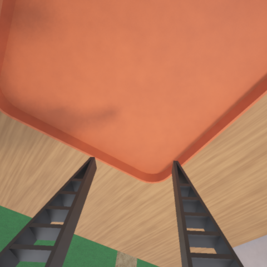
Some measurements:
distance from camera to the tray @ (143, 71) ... 225 mm
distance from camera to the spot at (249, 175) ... 314 mm
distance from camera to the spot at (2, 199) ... 424 mm
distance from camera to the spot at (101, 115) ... 269 mm
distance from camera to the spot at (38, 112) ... 276 mm
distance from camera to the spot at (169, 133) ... 274 mm
